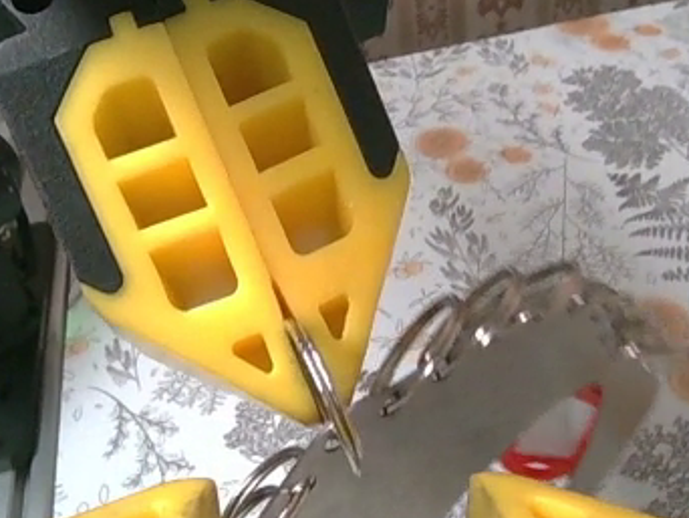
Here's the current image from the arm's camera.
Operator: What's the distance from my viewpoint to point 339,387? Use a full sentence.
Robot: The estimated depth of point 339,387 from the camera is 0.117 meters.
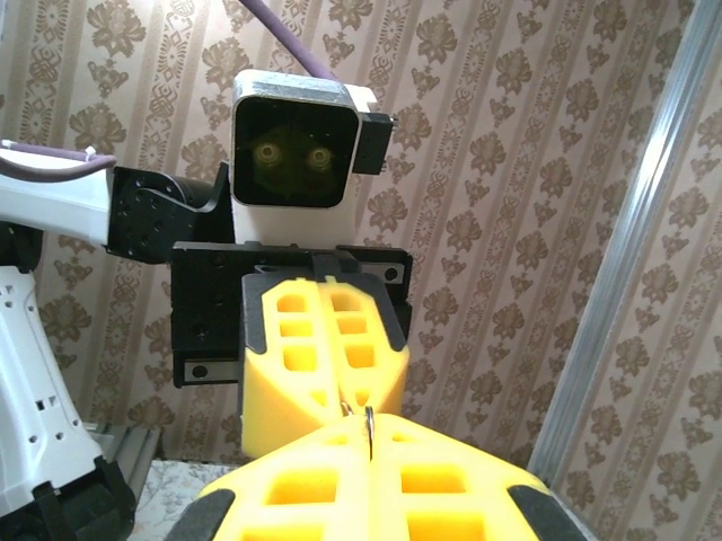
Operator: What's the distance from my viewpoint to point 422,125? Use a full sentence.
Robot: The estimated depth of point 422,125 from the camera is 0.691 meters.
